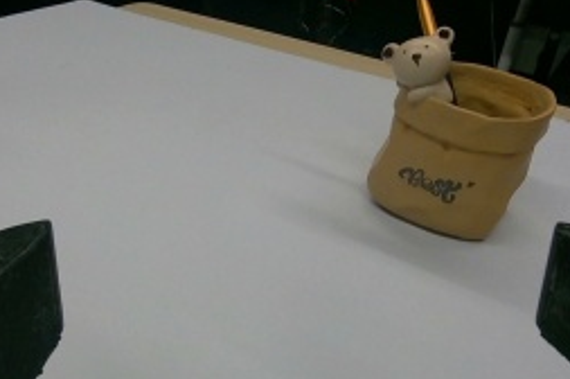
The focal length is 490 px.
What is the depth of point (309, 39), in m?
1.850
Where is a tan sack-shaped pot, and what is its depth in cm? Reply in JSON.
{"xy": [460, 150], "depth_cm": 24.4}
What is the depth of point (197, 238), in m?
0.274
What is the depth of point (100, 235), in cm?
27.5
